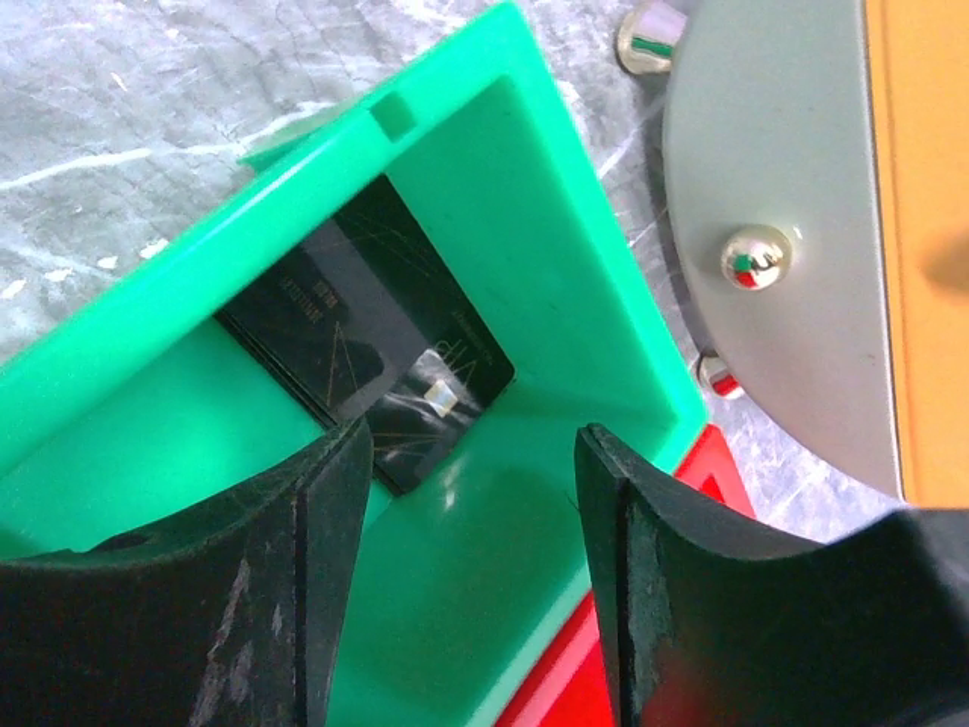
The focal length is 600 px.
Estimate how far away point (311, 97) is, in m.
0.167
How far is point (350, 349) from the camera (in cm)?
17.6
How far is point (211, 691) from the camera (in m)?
0.069
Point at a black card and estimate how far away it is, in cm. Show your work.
Position in the image: (361, 321)
Endpoints: (307, 407), (454, 282)
Apparent size = sqrt((454 - 307)^2 + (407 - 282)^2) = 193 px
Physical size: about 5.9 cm
Depth = focal length * physical size / apparent size = 600 * 5.9 / 193 = 18.3 cm
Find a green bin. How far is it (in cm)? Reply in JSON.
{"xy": [140, 409], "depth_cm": 15.2}
